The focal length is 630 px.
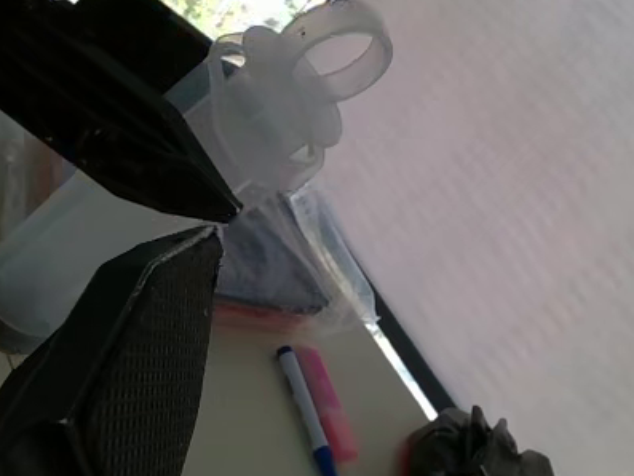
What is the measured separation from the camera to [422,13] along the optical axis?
873 millimetres

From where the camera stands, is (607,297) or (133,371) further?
(607,297)

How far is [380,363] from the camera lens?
2.154 feet

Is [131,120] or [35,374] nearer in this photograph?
[35,374]

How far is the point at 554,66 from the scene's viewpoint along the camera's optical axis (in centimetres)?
76.0

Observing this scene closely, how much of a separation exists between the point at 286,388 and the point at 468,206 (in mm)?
418

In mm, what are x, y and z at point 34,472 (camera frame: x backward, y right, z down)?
(-60, -26, 22)

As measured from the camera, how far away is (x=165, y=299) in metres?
0.082

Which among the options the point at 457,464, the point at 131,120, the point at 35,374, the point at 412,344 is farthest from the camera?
the point at 412,344

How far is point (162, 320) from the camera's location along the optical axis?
0.080 metres

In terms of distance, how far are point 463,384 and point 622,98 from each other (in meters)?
0.414

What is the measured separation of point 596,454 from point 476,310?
0.221 metres

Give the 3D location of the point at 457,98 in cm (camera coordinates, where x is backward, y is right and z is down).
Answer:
(-84.2, 19.1, -18.7)

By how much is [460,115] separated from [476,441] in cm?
45.4

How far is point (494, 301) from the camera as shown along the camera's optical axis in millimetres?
824

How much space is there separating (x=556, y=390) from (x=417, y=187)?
323mm

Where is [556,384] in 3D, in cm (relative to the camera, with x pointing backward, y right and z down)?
(-77.0, 29.5, 18.0)

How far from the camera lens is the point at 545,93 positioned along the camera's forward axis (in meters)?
0.768

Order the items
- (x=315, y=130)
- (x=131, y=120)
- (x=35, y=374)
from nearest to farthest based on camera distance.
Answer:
(x=35, y=374), (x=131, y=120), (x=315, y=130)

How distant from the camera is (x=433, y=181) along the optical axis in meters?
0.877

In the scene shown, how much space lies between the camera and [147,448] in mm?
75

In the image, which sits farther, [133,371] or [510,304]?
[510,304]

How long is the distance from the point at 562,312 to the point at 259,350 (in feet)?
1.353
